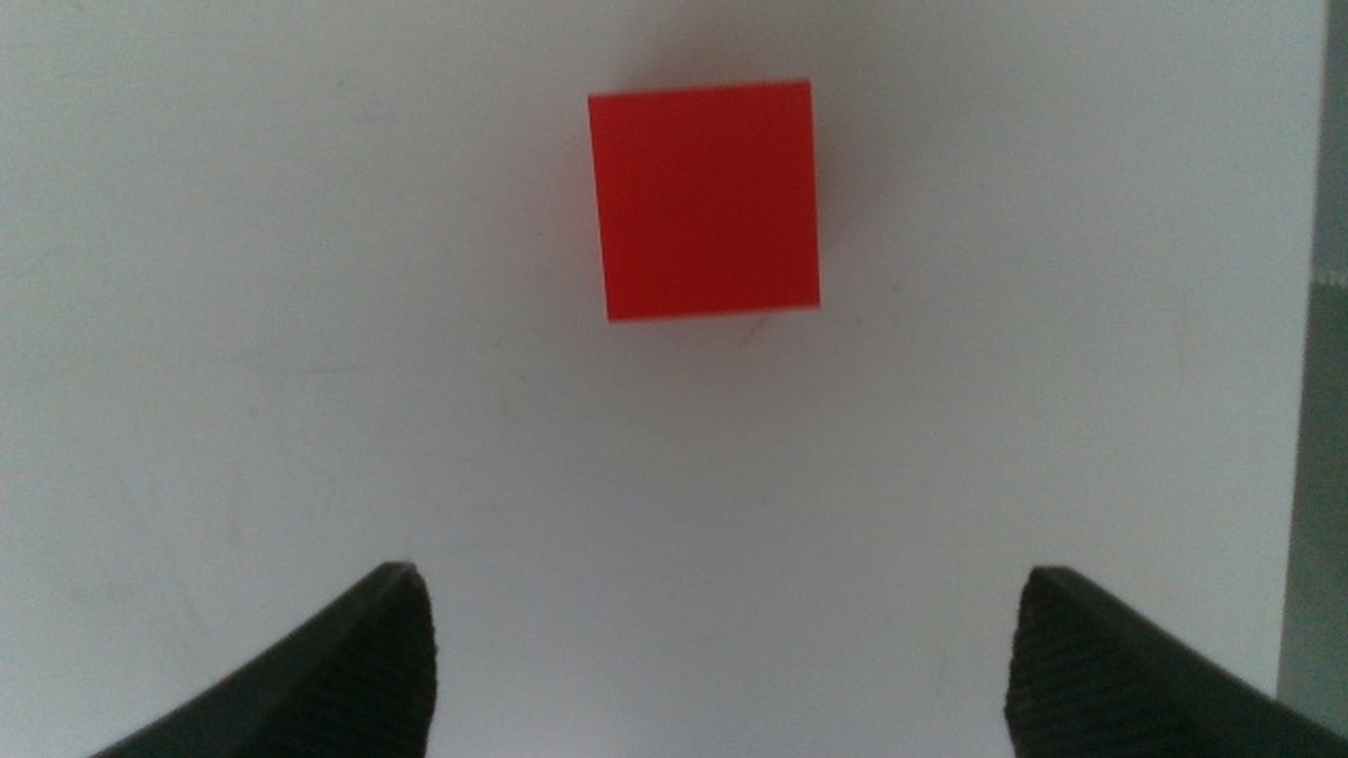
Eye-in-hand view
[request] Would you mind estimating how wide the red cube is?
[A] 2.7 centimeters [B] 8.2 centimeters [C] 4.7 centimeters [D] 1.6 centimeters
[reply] C
